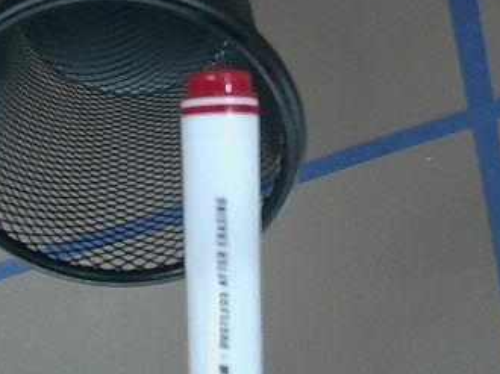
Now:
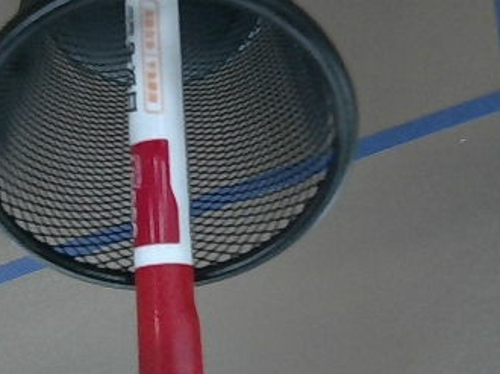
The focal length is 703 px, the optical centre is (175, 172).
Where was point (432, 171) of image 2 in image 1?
[399, 188]
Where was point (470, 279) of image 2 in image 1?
[440, 295]
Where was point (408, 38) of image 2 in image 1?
[372, 58]
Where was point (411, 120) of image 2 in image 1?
[377, 137]
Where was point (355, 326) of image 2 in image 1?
[328, 339]
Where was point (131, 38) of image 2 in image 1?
moved
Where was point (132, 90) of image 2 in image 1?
moved
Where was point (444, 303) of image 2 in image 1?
[415, 319]
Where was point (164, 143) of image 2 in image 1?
moved
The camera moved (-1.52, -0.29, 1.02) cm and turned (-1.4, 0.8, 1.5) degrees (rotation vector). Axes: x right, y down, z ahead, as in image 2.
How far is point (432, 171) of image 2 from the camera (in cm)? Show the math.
In image 1: (399, 188)
Lens distortion: small
Corrected for the turn = (399, 188) rotated by (1.4, -0.8, -1.5) degrees = (388, 165)
Disparity in x = 388 - 432 = -44 px
Pixels from centre = 388 - 175 = 213 px
Depth = (focal length · move right - pixels from centre · move ahead) / disparity = (703 · (-1.52) - 213 · 1.02) / (-44) = (-1068.56 - 217.26) / (-44) = -1285.82 / (-44) = 29.2 cm
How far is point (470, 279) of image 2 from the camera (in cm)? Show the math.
In image 1: (440, 295)
Lens distortion: small
Corrected for the turn = (440, 295) rotated by (1.4, -0.8, -1.5) degrees = (431, 270)
Disparity in x = 431 - 470 = -39 px
Pixels from centre = 431 - 175 = 256 px
Depth = (focal length · move right - pixels from centre · move ahead) / disparity = (703 · (-1.52) - 256 · 1.02) / (-39) = (-1068.56 - 261.12) / (-39) = -1329.68 / (-39) = 34.1 cm
